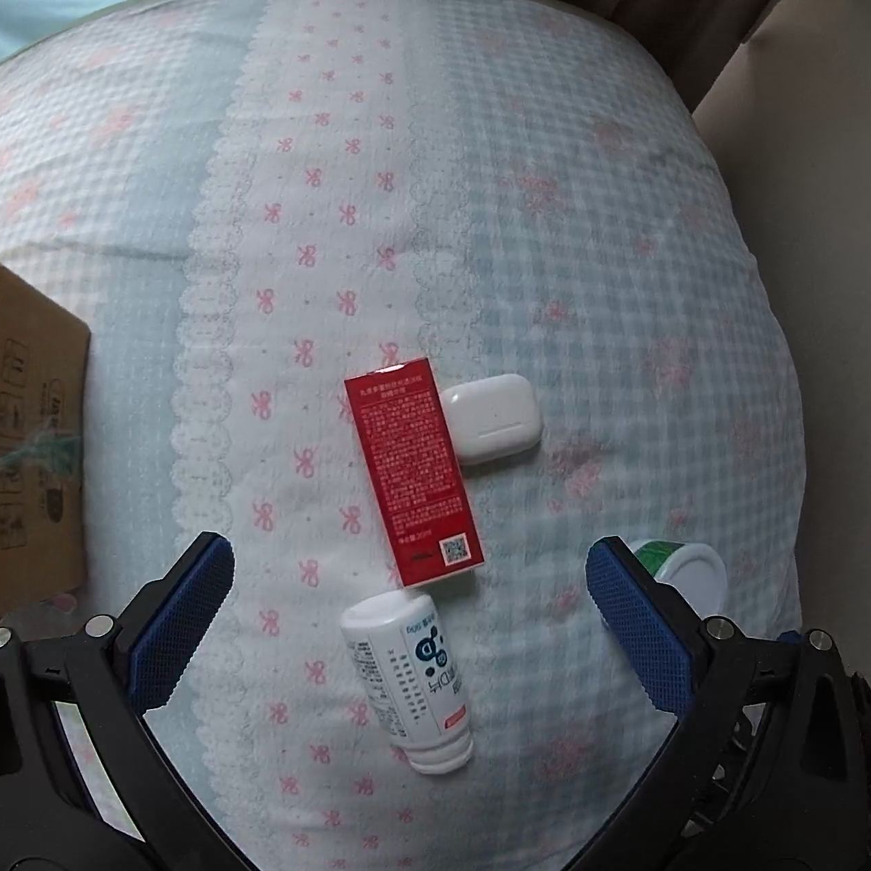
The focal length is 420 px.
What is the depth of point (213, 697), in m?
0.19
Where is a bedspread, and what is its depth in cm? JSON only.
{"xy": [273, 202], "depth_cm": 23.5}
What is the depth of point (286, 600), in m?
0.21
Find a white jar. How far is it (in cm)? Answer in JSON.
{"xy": [398, 646], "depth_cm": 17.4}
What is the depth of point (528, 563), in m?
0.23
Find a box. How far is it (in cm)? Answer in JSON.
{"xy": [394, 403], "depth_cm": 19.3}
